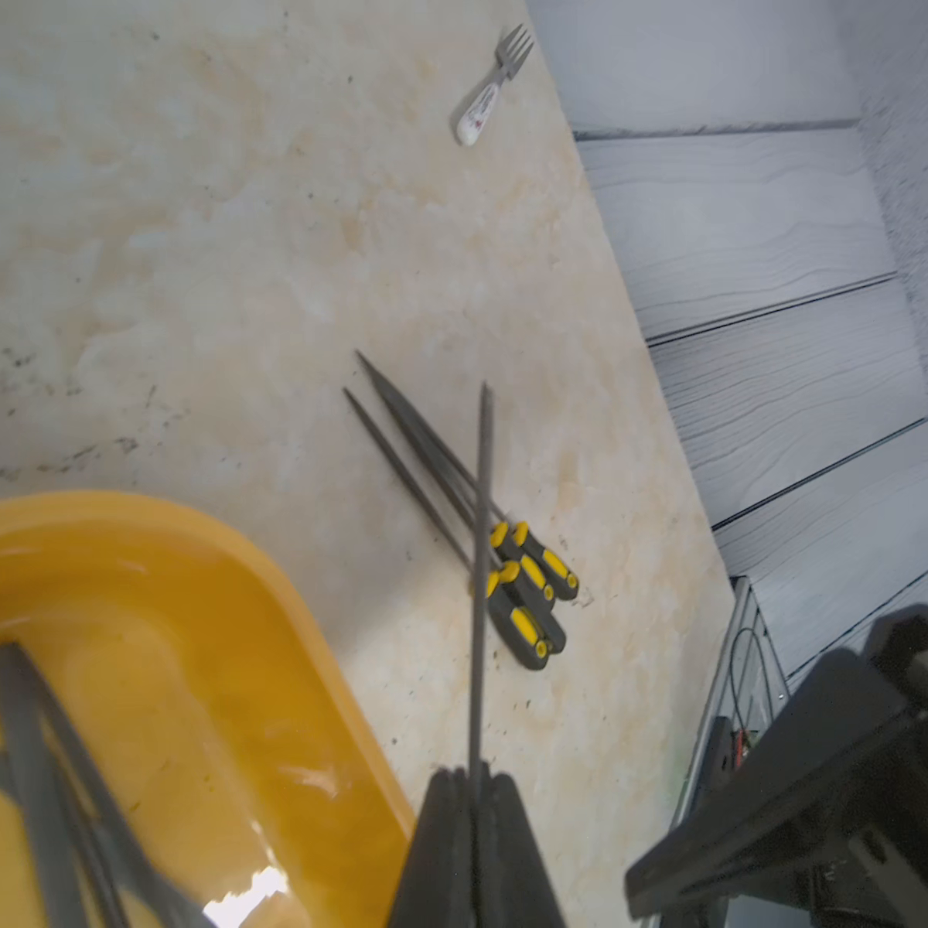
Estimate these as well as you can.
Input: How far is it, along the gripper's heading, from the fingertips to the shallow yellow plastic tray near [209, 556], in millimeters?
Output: 42
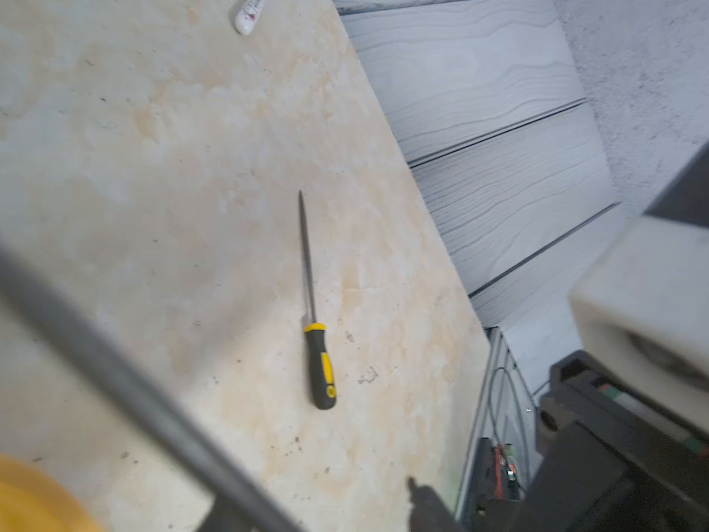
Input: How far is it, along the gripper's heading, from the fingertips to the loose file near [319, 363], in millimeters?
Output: 160
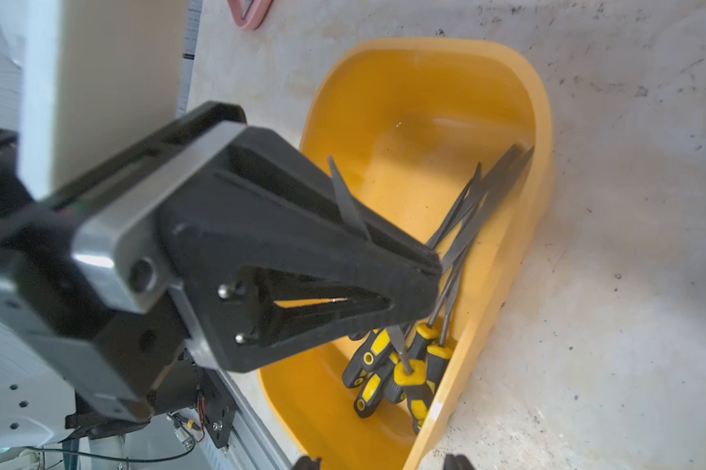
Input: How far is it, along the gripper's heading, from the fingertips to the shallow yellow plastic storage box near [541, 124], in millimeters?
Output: 74
